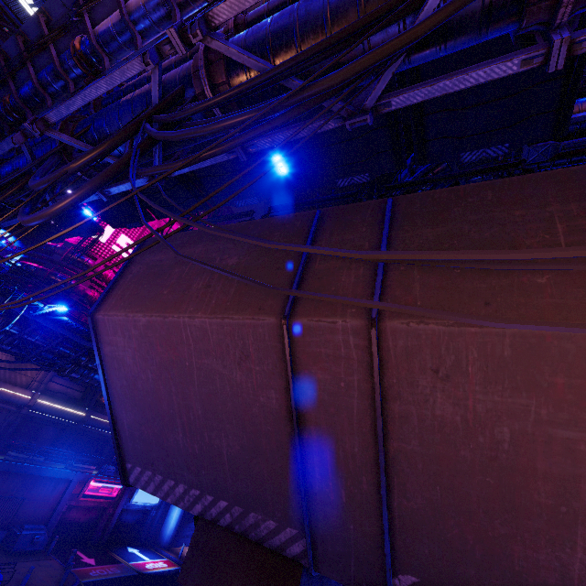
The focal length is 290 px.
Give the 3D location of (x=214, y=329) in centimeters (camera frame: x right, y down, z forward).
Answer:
(-150, 69, 561)

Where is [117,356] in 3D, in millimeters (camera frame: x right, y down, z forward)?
(-4378, 1589, 7316)

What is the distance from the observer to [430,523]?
427 cm

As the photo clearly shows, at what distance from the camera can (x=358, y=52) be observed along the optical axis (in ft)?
14.2

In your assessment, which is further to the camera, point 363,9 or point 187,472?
point 187,472

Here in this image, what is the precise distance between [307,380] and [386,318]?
1.70 m

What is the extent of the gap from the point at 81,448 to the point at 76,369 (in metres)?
16.1

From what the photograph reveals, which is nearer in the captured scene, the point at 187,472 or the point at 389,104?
the point at 389,104

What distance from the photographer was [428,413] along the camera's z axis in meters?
4.02

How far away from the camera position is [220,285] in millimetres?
6086

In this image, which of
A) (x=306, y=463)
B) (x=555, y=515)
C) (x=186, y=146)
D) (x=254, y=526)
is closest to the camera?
(x=555, y=515)

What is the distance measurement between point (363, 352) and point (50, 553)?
100 feet

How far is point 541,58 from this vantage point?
3781mm

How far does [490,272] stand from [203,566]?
26.1 ft

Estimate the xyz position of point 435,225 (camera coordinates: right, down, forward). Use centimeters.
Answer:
(229, -108, 471)

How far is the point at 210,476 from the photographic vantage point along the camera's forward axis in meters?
6.44

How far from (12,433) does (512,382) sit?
1392 inches

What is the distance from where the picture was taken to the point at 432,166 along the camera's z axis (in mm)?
12648

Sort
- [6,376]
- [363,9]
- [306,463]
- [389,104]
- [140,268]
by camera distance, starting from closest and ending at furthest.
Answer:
[363,9] → [389,104] → [306,463] → [140,268] → [6,376]

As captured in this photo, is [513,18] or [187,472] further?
[187,472]

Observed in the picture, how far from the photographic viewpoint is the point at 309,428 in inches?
196

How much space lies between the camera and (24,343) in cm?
1691

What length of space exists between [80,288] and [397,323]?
3015 centimetres
